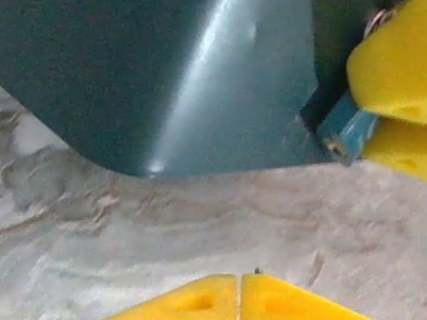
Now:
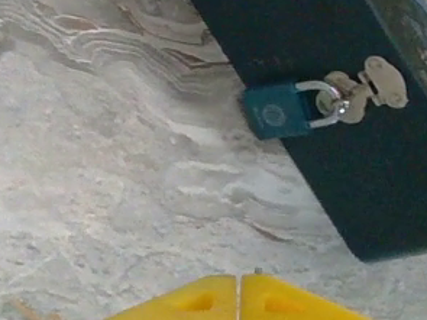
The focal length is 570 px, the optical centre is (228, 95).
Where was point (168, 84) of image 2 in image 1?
out of view
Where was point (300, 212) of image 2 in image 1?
out of view
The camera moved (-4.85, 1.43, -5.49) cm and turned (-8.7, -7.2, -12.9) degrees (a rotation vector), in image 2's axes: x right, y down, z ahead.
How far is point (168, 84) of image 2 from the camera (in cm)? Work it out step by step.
Same point in image 1: out of view, so can't triangulate
Estimated depth ~ 23.0 cm
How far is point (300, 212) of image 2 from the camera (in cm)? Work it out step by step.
Same point in image 1: out of view, so can't triangulate
Estimated depth ~ 25.7 cm
